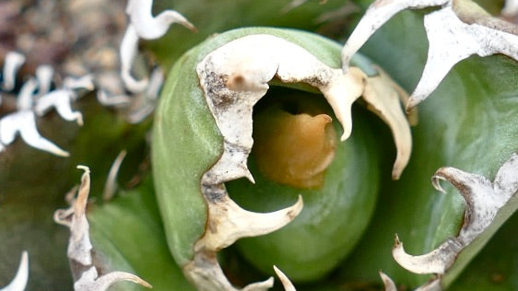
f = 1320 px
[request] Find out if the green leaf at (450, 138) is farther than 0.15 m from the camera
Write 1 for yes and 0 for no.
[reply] 1
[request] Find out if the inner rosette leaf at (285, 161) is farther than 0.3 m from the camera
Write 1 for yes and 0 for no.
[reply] 0
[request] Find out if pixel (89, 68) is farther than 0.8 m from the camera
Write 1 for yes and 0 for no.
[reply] 0
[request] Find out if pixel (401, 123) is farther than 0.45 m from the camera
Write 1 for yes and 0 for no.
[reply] 0
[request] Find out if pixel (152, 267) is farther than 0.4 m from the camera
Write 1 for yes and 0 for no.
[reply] 0
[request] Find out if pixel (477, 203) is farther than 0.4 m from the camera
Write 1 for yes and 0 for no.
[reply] 0
